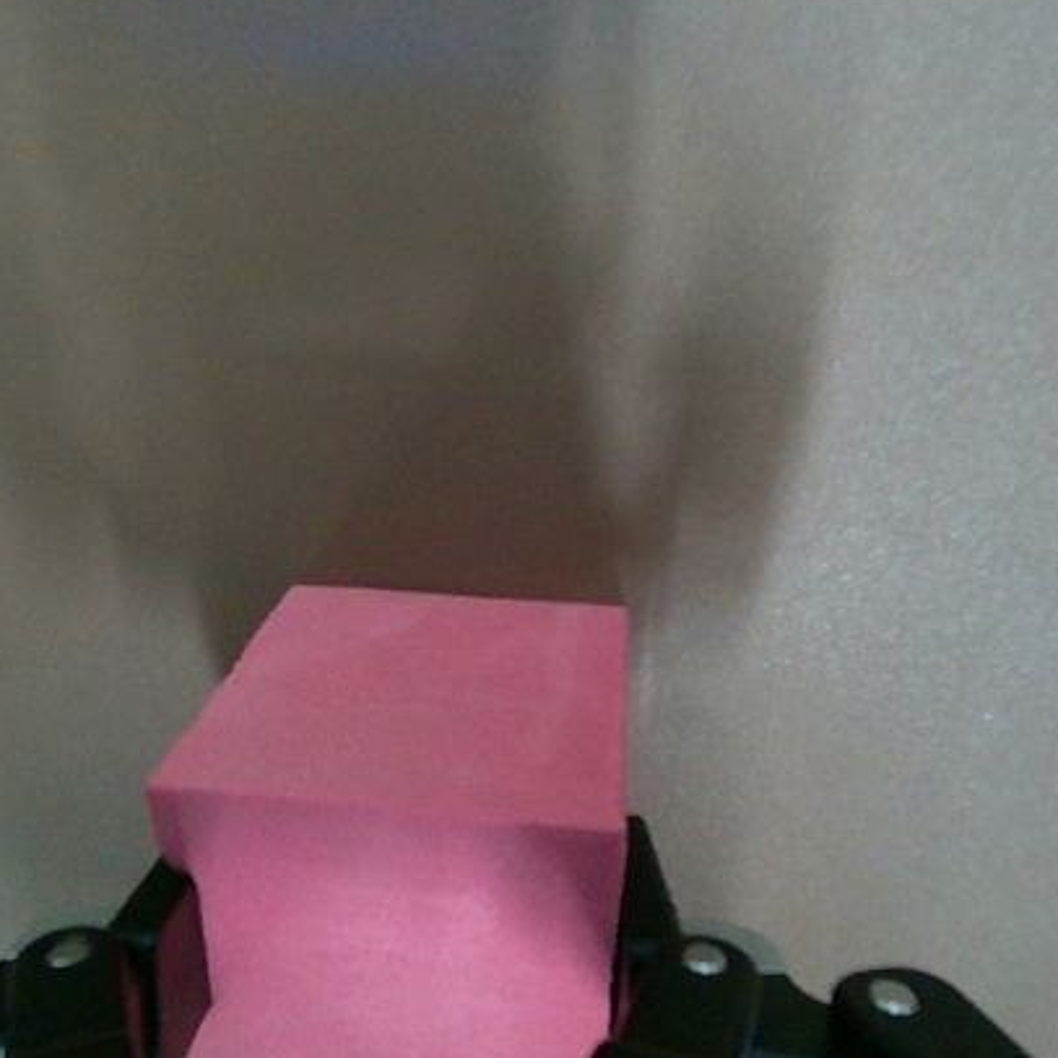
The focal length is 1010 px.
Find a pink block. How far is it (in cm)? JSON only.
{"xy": [388, 804], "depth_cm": 12.1}
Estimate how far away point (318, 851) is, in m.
0.12
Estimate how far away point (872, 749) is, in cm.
17.0
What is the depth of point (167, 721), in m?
0.19
